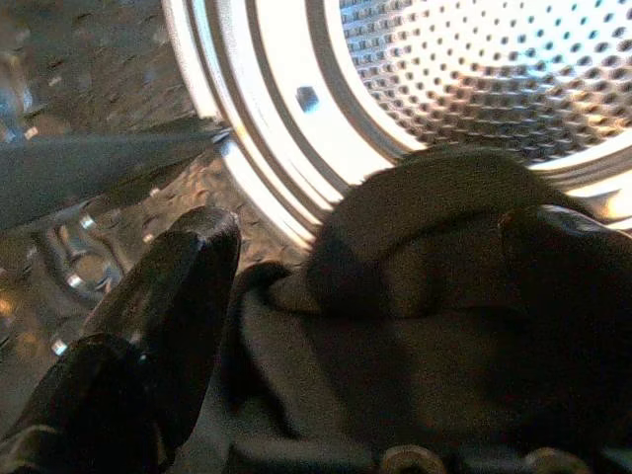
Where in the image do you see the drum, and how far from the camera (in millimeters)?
[475, 68], 365 millimeters

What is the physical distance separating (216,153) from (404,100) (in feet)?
0.64

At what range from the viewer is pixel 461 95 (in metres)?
0.38

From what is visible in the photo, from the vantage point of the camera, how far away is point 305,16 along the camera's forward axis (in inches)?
15.39

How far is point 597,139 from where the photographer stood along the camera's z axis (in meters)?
0.34

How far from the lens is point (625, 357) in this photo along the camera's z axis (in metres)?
0.07

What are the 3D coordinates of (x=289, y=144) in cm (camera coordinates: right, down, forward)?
(-2.8, -9.1, 41.5)

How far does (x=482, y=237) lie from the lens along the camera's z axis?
0.355ft

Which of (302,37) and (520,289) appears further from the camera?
(302,37)

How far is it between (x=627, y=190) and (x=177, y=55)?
1.399 feet

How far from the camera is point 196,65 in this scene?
1.257ft

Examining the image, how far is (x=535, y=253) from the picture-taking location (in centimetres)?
8.7

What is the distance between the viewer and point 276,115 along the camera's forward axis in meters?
0.41

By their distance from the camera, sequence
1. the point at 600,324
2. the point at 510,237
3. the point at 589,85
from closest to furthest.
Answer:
the point at 600,324, the point at 510,237, the point at 589,85

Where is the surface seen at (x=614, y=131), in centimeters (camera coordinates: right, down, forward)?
(25.1, -8.4, 33.4)

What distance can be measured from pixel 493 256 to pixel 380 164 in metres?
0.33

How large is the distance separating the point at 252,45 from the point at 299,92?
6.4 cm

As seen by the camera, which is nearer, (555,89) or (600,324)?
(600,324)

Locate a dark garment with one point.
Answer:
[416, 256]
